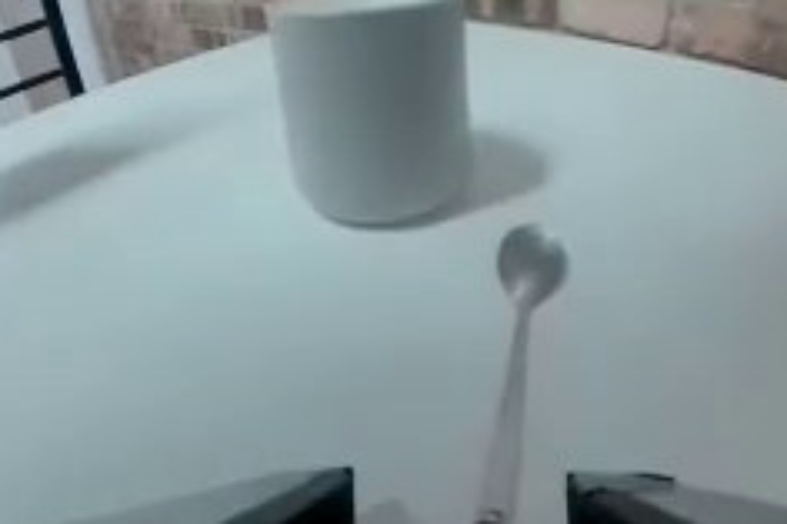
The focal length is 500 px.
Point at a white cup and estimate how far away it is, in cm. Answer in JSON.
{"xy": [368, 55], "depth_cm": 18.0}
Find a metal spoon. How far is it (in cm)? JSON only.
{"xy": [531, 258], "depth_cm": 20.8}
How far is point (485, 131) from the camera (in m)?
0.314
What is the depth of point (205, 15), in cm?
106.9
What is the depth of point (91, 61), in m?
1.432
